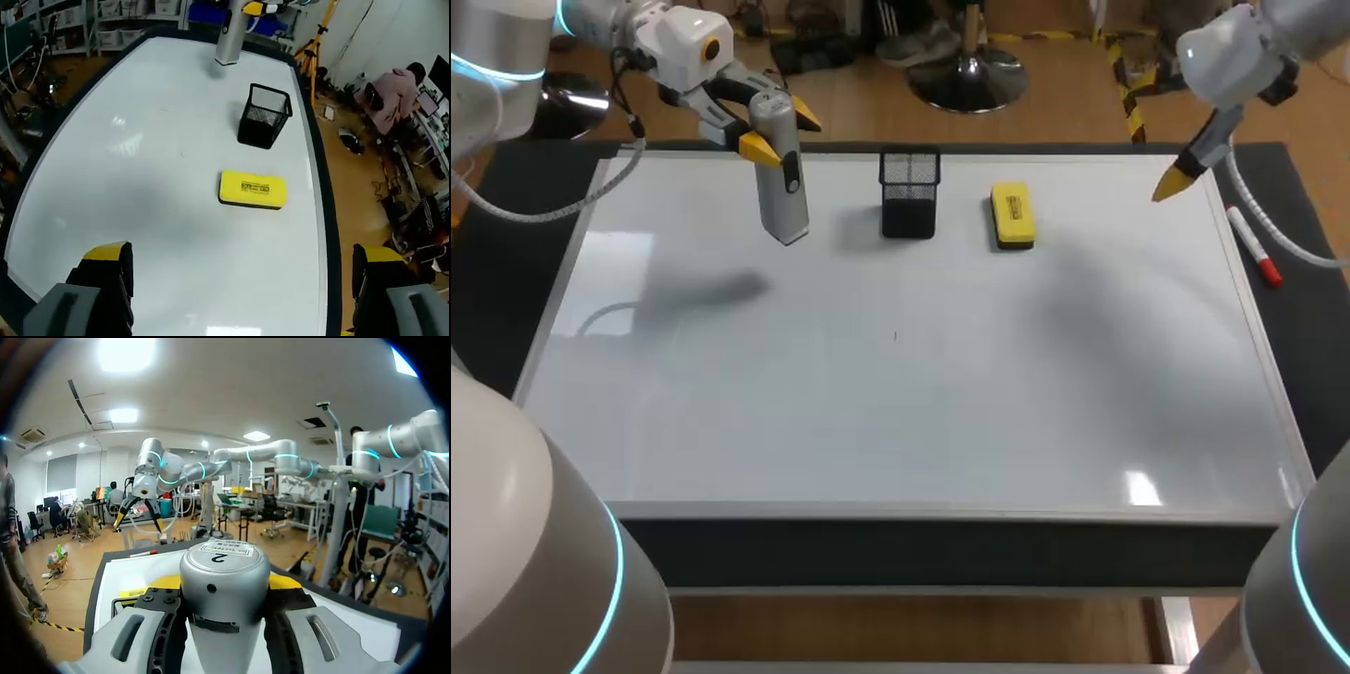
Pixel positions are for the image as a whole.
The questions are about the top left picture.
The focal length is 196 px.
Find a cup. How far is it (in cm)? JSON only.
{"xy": [265, 114], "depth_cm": 32.5}
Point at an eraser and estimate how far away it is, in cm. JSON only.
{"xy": [254, 189], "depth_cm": 30.2}
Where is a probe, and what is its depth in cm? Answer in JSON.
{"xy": [228, 28], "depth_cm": 33.8}
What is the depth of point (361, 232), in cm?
126.9
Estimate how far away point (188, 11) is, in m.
1.401
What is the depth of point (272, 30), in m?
1.557
